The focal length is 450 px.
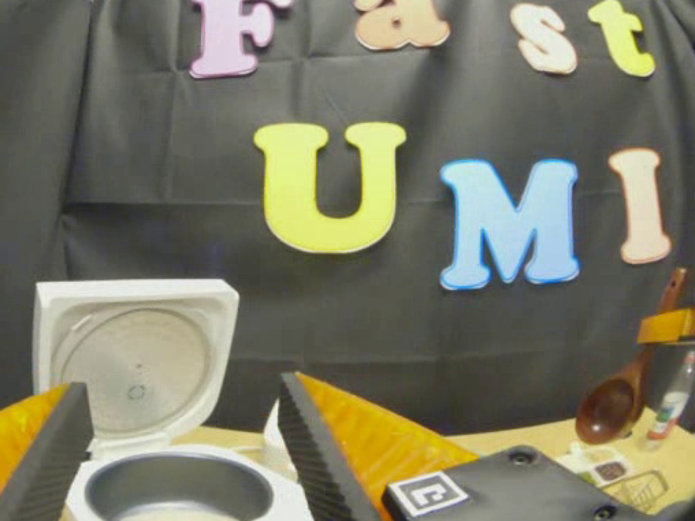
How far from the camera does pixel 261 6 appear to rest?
1009 mm

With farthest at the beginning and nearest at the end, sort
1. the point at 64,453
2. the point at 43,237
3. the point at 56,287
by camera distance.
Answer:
the point at 43,237, the point at 56,287, the point at 64,453

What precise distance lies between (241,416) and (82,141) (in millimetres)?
948

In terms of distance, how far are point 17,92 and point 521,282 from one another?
1317mm

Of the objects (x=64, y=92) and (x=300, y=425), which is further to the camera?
(x=64, y=92)

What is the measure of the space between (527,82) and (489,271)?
20.44 inches

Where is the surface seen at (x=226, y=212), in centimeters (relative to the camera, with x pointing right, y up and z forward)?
(-28.1, 12.6, 98.0)

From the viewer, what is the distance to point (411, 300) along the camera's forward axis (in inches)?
38.14

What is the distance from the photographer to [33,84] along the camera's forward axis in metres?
0.82

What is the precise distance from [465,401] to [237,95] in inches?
39.42

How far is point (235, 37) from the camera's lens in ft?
3.33

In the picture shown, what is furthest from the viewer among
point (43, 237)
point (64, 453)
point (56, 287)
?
point (43, 237)

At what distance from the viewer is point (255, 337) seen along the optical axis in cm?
97.3

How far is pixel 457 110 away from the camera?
97.3cm

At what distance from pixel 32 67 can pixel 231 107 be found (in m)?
0.56

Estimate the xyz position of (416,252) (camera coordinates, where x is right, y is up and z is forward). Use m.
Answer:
(0.156, 0.016, 0.971)

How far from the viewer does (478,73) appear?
3.187ft

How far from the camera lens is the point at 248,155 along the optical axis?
98.5 cm

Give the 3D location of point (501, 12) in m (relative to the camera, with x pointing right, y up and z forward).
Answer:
(0.492, 0.688, 0.965)

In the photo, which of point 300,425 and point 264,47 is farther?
point 264,47

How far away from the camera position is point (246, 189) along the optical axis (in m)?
0.98

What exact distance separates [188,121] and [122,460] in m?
0.90

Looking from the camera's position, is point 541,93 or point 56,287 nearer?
point 56,287
